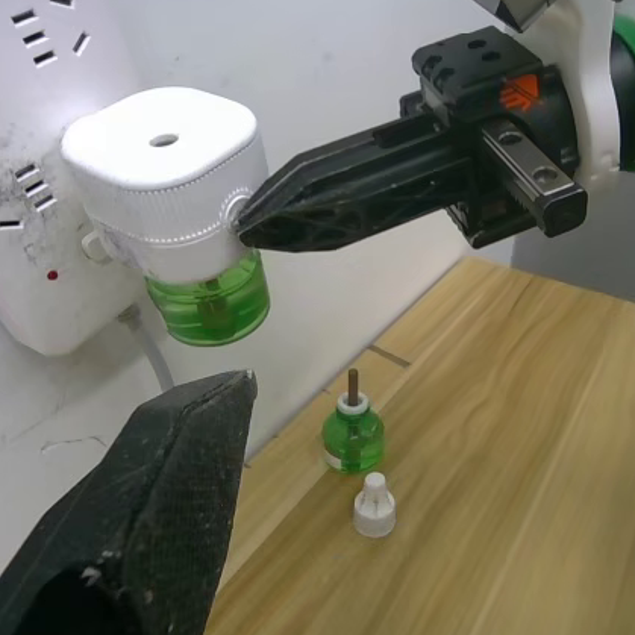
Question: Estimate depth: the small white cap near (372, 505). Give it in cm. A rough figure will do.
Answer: approximately 38 cm

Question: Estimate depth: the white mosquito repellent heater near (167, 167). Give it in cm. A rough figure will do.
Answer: approximately 18 cm

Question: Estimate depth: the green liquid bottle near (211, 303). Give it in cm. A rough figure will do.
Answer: approximately 21 cm

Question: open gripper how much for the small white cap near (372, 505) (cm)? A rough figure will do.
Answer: approximately 3 cm

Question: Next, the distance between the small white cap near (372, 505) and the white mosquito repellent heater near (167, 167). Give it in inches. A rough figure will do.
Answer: approximately 10 in

